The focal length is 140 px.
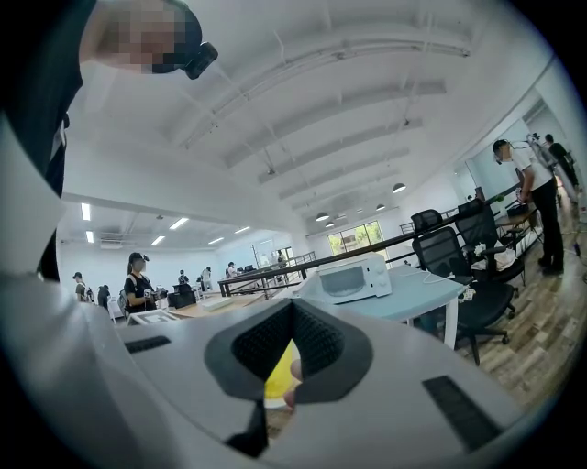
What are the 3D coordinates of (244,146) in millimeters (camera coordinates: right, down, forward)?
(-1124, -1936, 2745)

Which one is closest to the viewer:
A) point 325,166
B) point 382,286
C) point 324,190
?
point 382,286

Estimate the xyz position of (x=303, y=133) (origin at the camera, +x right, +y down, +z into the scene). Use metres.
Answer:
(0.216, -2.371, 2.924)

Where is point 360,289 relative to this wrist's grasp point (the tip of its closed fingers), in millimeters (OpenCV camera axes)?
(449, 329, 720)

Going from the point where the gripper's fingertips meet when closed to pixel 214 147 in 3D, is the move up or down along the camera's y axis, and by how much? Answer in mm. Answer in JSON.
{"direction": "up", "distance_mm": 1831}

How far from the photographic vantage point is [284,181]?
4730 mm

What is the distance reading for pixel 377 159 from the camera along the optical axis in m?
4.390

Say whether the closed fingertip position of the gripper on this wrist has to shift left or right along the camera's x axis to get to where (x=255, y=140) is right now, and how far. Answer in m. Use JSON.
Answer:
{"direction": "left", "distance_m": 0.840}

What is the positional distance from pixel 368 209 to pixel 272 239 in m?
4.366

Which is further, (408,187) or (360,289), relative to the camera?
(408,187)

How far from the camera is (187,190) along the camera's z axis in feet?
6.969

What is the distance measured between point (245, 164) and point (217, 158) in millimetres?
738

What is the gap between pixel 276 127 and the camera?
2494 millimetres

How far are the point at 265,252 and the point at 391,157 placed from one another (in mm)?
6007

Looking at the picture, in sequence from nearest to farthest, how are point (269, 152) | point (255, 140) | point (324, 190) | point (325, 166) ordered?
point (255, 140) → point (269, 152) → point (325, 166) → point (324, 190)

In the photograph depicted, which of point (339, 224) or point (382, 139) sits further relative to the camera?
point (339, 224)

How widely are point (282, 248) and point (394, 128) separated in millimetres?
5483

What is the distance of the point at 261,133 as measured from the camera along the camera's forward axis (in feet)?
8.343

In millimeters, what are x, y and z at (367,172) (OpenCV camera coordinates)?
(2990, -2410, 5032)

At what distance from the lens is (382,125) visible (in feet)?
9.717

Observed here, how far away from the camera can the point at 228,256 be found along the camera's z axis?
5.030 meters

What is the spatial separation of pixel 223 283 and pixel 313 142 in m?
3.893

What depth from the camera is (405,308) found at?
0.508 metres

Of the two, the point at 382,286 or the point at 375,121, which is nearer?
the point at 382,286

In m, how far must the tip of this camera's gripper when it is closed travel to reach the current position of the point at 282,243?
5.186

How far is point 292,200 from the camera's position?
230.92 inches

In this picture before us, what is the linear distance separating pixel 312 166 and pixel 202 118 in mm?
3462
